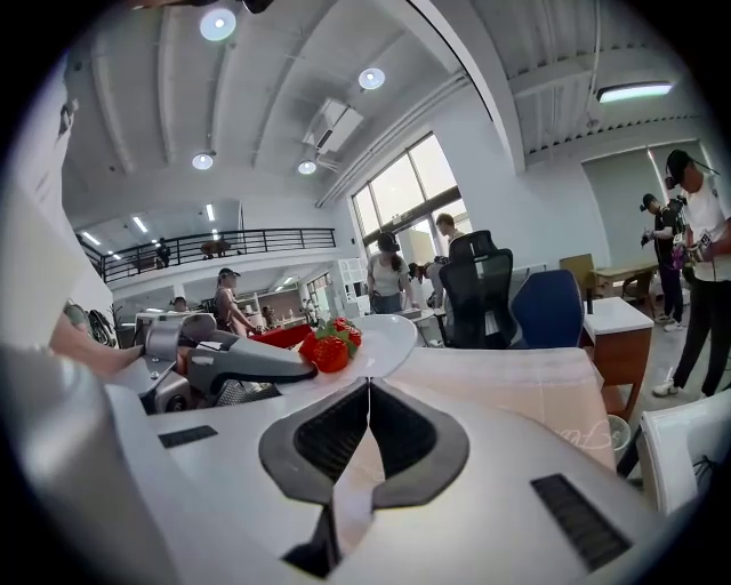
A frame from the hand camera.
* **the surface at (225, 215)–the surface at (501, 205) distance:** 24.1 feet.
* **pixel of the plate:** (384, 337)
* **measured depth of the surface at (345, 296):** 14.0 feet.
